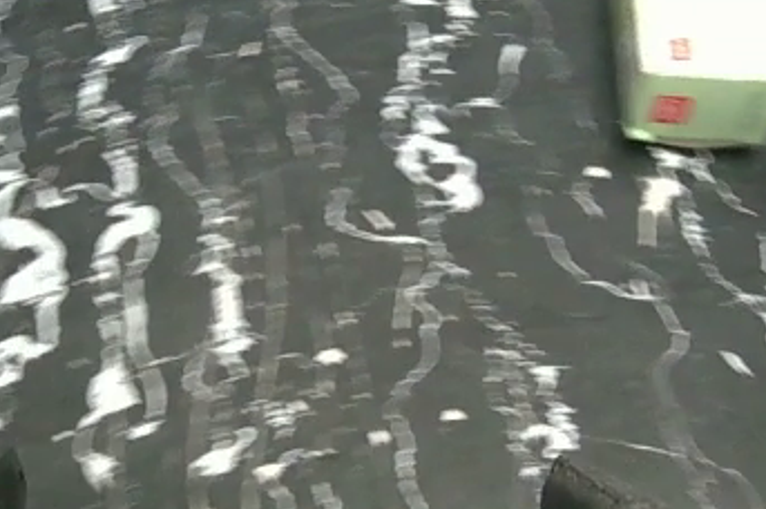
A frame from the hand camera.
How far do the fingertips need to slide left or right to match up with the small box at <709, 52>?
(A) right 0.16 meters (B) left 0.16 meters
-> A
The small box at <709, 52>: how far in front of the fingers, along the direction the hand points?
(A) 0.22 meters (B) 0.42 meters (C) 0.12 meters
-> A
